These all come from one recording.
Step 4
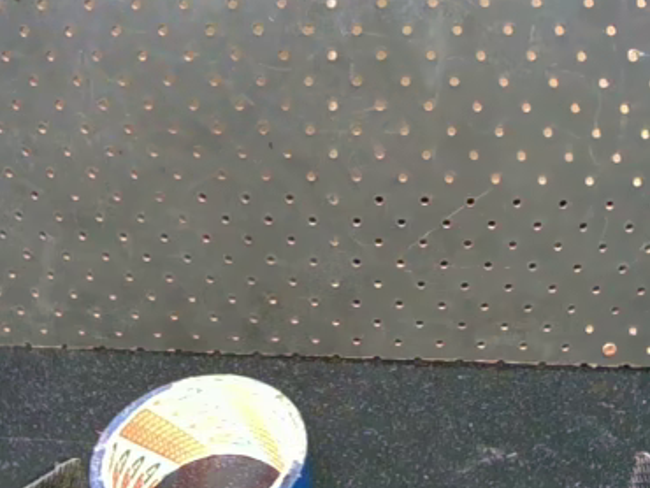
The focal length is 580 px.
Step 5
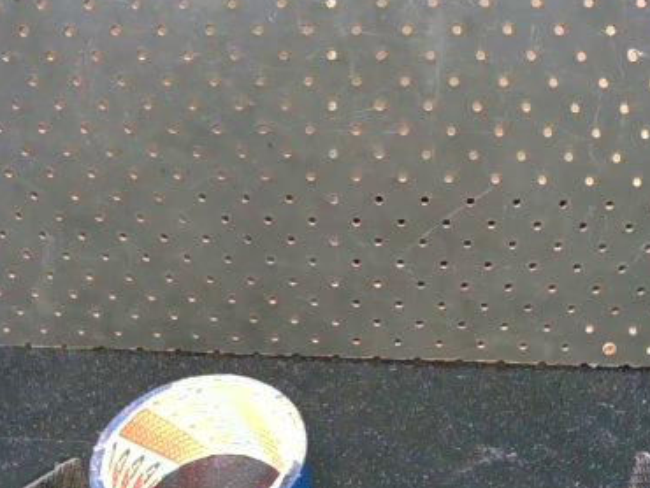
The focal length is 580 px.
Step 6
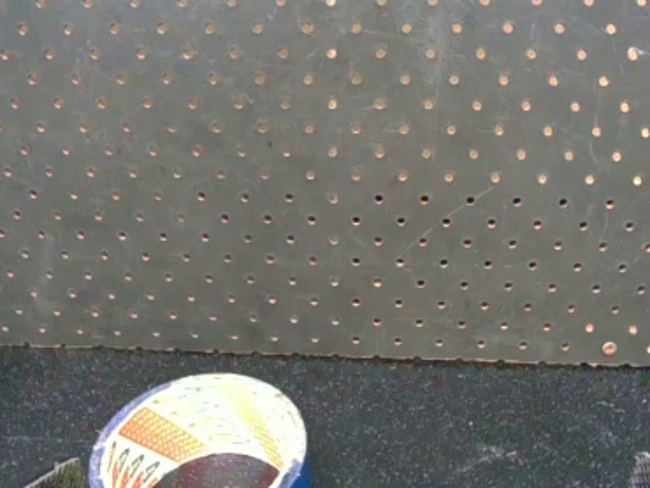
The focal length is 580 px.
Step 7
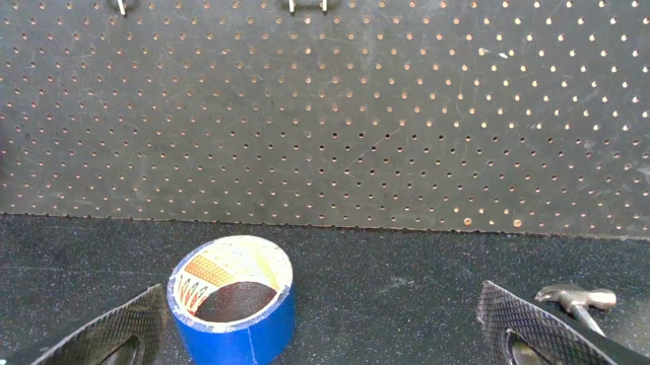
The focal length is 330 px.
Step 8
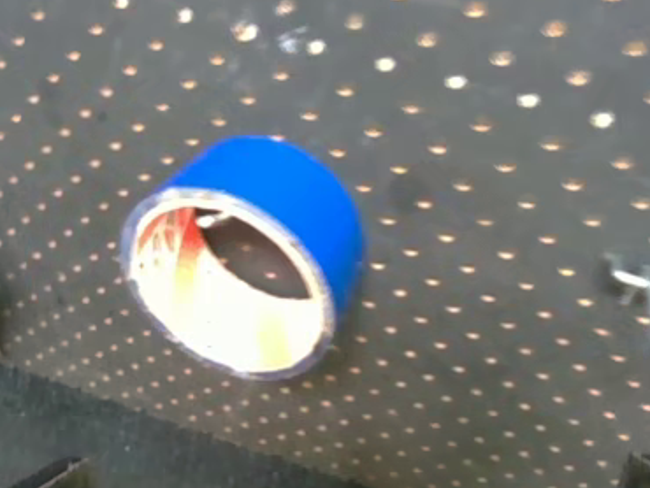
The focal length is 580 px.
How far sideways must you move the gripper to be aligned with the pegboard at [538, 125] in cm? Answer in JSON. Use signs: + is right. {"right_cm": 6.1}
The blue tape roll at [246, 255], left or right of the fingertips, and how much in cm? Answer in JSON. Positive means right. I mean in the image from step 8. {"right_cm": -5.9}
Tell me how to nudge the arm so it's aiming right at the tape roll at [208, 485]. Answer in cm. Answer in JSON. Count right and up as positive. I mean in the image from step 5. {"right_cm": -7.7, "up_cm": -14.7}
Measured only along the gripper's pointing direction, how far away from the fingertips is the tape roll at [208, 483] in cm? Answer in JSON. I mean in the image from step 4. {"result_cm": 13.0}
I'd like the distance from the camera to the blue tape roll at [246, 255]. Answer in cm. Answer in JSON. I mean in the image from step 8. {"result_cm": 28.3}
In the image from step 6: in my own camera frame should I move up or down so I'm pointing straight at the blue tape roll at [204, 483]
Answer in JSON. {"result": "down"}
